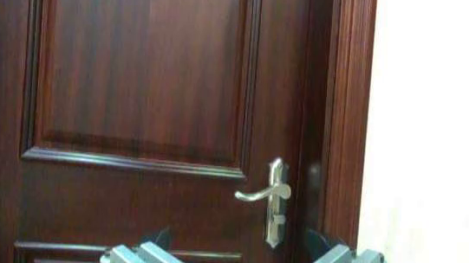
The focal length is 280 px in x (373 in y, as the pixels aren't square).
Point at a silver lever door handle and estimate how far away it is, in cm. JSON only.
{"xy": [282, 189], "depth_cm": 55.4}
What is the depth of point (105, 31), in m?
0.55
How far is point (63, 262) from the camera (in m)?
0.53
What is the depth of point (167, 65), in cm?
56.6
